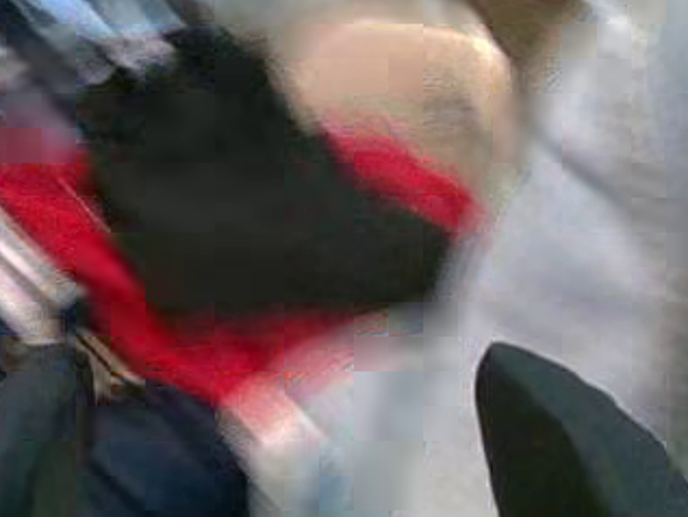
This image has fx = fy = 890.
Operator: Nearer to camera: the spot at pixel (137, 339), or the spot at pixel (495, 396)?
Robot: Looking at the spot at pixel (137, 339) and the spot at pixel (495, 396), what sits nearer the lens is the spot at pixel (495, 396).
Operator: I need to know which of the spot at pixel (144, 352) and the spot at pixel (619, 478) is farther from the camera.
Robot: For the spot at pixel (144, 352) versus the spot at pixel (619, 478), the deeper object is the spot at pixel (144, 352).
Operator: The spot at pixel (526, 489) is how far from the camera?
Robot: The depth at the spot at pixel (526, 489) is 4 in.
